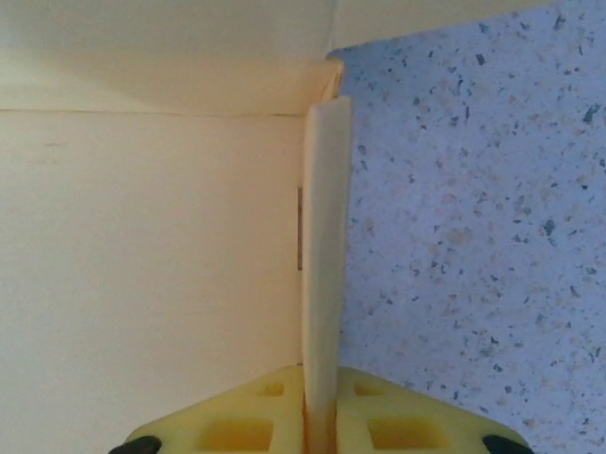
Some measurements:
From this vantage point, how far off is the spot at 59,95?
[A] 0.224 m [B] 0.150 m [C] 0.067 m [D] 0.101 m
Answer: [D] 0.101 m
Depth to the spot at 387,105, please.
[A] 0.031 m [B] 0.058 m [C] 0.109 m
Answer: [C] 0.109 m
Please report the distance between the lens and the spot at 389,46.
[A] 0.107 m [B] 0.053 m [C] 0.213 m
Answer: [A] 0.107 m
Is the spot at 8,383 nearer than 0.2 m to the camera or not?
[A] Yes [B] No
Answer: [A] Yes
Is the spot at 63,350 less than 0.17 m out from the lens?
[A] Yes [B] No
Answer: [A] Yes
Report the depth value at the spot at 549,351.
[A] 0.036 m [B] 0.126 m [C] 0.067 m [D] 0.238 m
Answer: [B] 0.126 m
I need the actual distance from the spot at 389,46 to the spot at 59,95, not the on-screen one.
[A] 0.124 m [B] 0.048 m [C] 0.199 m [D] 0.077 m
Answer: [D] 0.077 m
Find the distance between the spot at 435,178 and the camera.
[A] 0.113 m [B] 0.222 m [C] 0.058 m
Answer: [A] 0.113 m
